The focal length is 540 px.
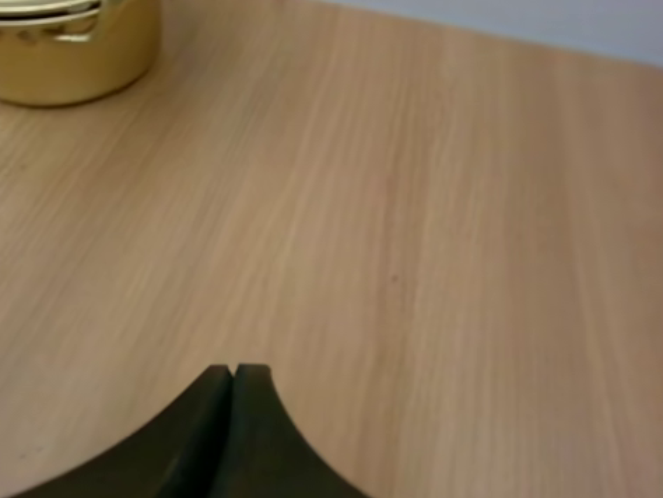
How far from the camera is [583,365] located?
259 millimetres

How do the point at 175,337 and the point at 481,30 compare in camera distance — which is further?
the point at 481,30

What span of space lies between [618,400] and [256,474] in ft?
0.758

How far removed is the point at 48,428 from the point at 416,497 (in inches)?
5.82

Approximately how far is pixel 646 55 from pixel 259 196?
32.5cm

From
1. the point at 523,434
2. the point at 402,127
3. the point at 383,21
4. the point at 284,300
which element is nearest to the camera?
the point at 523,434

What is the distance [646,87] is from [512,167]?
0.505ft

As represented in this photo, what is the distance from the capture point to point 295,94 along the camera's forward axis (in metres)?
0.352

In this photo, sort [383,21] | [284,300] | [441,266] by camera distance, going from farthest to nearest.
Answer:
[383,21]
[441,266]
[284,300]

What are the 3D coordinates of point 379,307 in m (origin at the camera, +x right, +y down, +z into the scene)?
(0.023, 0.028, 0.264)

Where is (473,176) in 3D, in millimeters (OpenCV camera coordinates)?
(84, -43, 326)

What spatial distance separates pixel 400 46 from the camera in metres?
0.399

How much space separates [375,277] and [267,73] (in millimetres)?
172

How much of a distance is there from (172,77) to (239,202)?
11.7 cm

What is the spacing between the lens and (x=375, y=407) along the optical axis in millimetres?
233

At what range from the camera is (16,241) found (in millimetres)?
259

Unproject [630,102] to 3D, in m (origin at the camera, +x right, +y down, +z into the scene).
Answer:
(0.210, -0.103, 0.390)

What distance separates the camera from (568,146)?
354 mm

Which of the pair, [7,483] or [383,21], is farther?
[383,21]

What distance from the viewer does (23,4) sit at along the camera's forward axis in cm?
25.2

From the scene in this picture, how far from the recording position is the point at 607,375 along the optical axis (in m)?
0.258

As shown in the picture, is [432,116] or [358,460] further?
[432,116]

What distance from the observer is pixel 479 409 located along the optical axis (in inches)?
9.41
